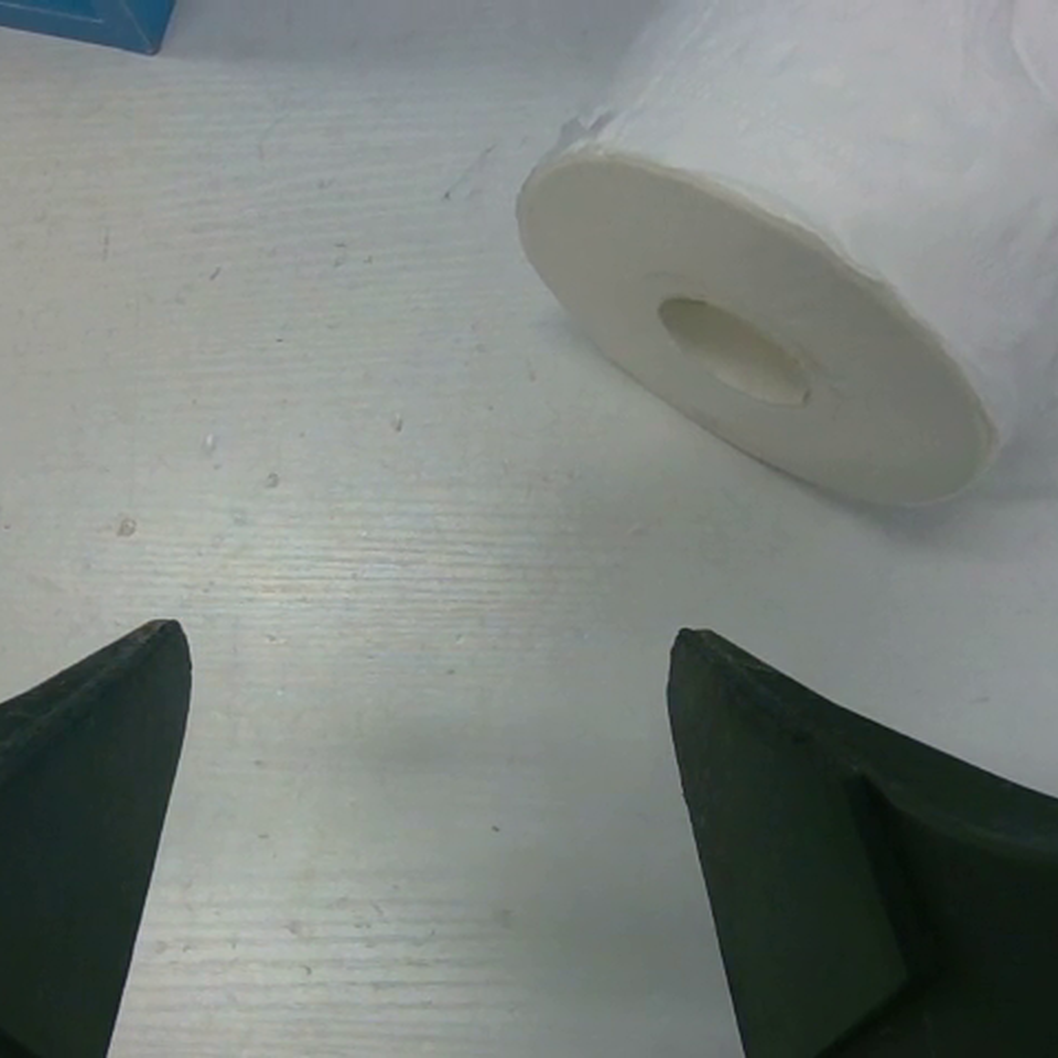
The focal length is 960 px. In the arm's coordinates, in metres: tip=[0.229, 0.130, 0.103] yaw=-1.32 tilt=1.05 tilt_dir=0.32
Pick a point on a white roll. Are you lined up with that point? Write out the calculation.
White roll: at (845, 219)
Where the gripper would land if lowered straight down: (477, 663)
Error right in the picture ≈ 0.066 m
Error up in the picture ≈ 0.065 m
Picture right, in the arm's axes = (cos(yaw), sin(yaw)) = (cos(-1.32), sin(-1.32)) = (0.248, -0.969)
Picture up, in the arm's axes = (-sin(yaw), cos(yaw)) = (0.969, 0.248)
Move = error right · picture right + error up · picture up = 0.066 · (0.248, -0.969) + 0.065 · (0.969, 0.248) = (0.079, -0.048) m
New position = tip + move = (0.229, 0.130) + (0.079, -0.048) = (0.308, 0.082) m
Length of the move = √(0.079² + (-0.048)²) = 0.092 m
Lined up (within 0.02 m)? 0.092 ≥ 0.02, so no
